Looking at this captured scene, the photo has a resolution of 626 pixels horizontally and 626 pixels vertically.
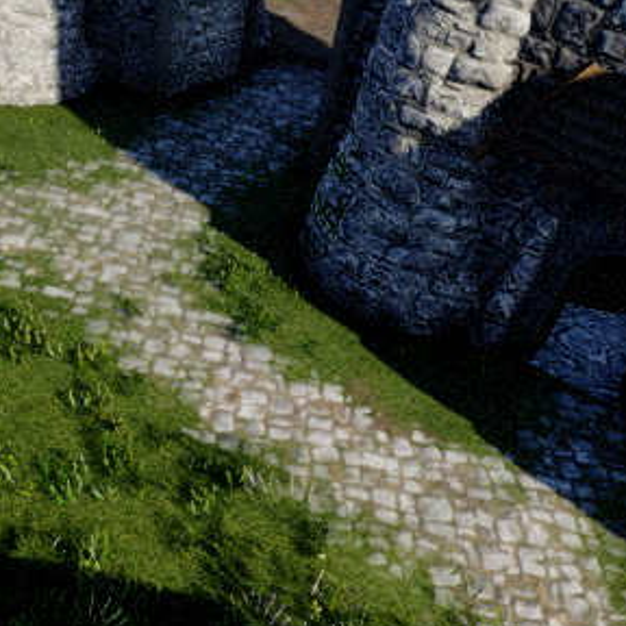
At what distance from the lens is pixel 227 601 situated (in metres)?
8.27

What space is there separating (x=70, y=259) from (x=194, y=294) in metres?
2.38

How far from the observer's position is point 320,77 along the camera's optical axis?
23.4 metres

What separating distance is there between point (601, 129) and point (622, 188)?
0.92m

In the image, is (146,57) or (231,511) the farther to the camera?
(146,57)

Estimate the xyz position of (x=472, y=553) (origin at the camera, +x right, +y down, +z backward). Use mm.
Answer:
(2208, 3323, -9545)

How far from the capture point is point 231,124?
1888 centimetres

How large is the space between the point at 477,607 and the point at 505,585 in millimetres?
594

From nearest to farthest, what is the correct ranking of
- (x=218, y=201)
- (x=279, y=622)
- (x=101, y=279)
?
(x=279, y=622)
(x=101, y=279)
(x=218, y=201)

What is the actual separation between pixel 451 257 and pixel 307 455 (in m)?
4.68

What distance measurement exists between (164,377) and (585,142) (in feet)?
23.9

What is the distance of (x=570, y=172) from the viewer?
10272 mm

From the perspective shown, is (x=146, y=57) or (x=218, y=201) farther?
(x=146, y=57)

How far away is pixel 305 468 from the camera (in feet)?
33.1

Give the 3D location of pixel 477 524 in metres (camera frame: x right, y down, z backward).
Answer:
(2.36, 3.05, -9.93)

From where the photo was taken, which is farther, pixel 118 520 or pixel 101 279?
pixel 101 279

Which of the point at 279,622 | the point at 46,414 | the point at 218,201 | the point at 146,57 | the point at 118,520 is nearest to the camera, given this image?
the point at 279,622

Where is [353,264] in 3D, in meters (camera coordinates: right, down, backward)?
(0.76, -0.90, -13.03)

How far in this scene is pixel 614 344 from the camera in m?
14.3

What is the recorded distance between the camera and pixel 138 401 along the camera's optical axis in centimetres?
1047

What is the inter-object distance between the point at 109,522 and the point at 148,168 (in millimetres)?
9483

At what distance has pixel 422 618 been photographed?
8.61 metres

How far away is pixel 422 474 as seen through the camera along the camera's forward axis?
10.5 metres
